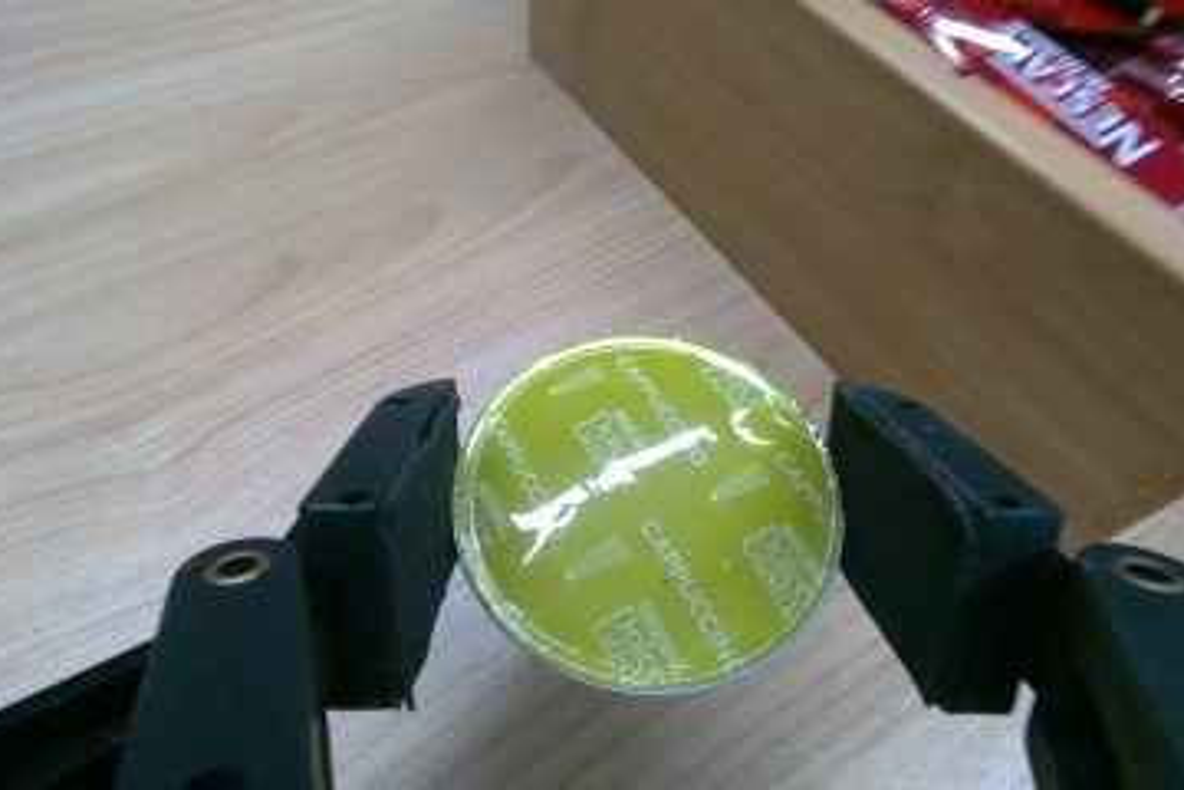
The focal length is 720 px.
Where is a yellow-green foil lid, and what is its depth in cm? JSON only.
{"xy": [646, 501], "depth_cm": 8.4}
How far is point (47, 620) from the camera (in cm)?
14.3
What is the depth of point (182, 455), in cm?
16.4
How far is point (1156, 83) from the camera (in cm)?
15.0
